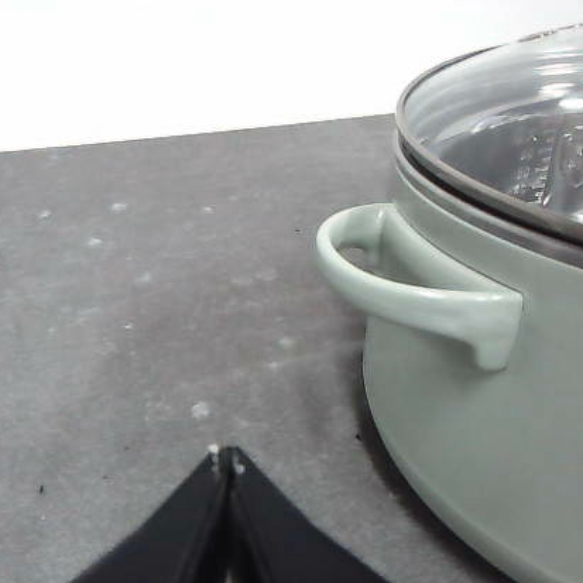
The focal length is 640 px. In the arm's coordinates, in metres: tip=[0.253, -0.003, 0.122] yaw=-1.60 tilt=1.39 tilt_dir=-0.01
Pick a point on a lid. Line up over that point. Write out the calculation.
Lid: at (569, 158)
Going straight down, the gripper lands: below the picture
Gap right in the picture ≈ 0.166 m
Gap up in the picture ≈ 0.213 m
Picture right, in the arm's axes = (cos(yaw), sin(yaw)) = (cos(-1.60), sin(-1.60)) = (-0.029, -1.000)
Picture up, in the arm's axes = (-sin(yaw), cos(yaw)) = (1.000, -0.029)
Move = gap right * picture right + gap up * picture up = 0.166 * (-0.029, -1.000) + 0.213 * (1.000, -0.029) = (0.208, -0.172) m
Target = tip + move = (0.253, -0.003) + (0.208, -0.172) = (0.461, -0.175) m
Distance to move = sqrt(0.208^2 + (-0.172)^2) = 0.270 m
Already lined up (within 0.02 m)? 0.270 >= 0.02, so no
